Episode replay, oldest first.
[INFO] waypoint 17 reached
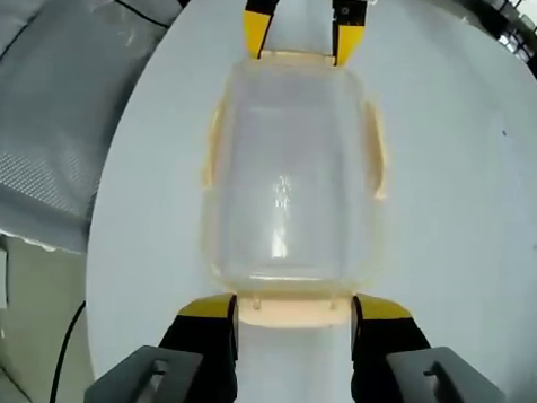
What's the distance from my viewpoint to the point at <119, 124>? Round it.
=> The camera is 9 inches from the point at <119, 124>.
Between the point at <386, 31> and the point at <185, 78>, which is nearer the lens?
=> The point at <185, 78>, it seems.
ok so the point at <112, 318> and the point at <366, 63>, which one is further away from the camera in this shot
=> The point at <366, 63> sits farther back.
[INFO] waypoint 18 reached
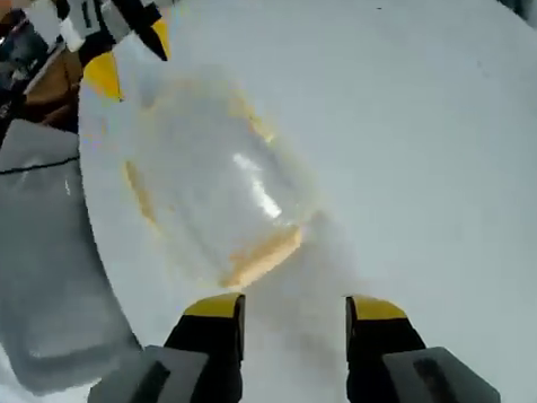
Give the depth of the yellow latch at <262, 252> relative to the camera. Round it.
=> The camera is 8 inches from the yellow latch at <262, 252>.
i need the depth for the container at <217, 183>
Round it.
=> Maybe 10 inches.
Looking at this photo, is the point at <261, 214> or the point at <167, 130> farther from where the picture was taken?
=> I think the point at <167, 130>.
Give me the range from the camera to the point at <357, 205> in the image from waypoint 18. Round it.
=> About 8 inches.
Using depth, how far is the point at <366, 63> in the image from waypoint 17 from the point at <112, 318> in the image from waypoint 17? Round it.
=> Around 17 inches, point to point.
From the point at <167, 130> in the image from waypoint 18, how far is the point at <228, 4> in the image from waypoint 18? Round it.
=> Estimated: 14 inches.
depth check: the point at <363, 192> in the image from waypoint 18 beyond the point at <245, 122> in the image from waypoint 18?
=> no
